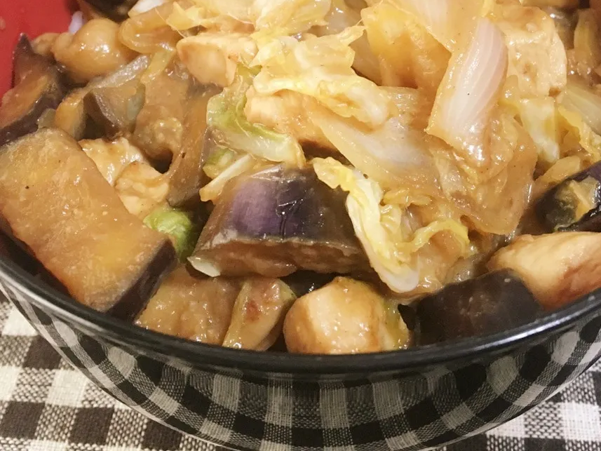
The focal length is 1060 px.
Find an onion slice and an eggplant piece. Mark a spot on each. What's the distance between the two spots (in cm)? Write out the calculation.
Onion slice: pixel (470, 92), depth ≈ 26.5 cm
Eggplant piece: pixel (279, 227), depth ≈ 25.5 cm
Difference across the image ≈ 5.7 cm
Depth difference = 26.5 - 25.5 = 1.0 cm
Distance = √(difference across the image² + depth difference²) = √(5.7² + 1.0²) = 5.8 cm
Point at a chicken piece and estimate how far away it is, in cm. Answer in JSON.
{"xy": [569, 262], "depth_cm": 25.6}
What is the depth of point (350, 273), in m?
0.267
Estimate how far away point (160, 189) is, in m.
0.289
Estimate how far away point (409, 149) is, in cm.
27.1
